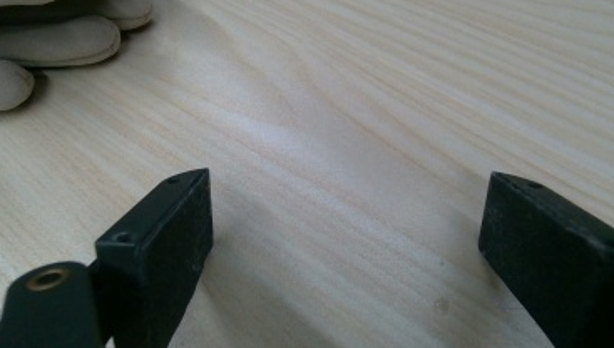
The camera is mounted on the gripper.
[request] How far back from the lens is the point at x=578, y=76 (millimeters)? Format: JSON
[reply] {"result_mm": 134}
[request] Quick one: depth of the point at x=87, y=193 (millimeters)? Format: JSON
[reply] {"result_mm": 115}
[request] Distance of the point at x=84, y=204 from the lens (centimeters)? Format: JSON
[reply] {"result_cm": 11.3}
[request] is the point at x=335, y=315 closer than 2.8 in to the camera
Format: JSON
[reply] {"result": false}
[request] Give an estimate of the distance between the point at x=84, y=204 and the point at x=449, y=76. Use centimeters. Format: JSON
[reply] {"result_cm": 13.3}
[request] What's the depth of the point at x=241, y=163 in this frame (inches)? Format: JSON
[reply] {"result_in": 4.7}
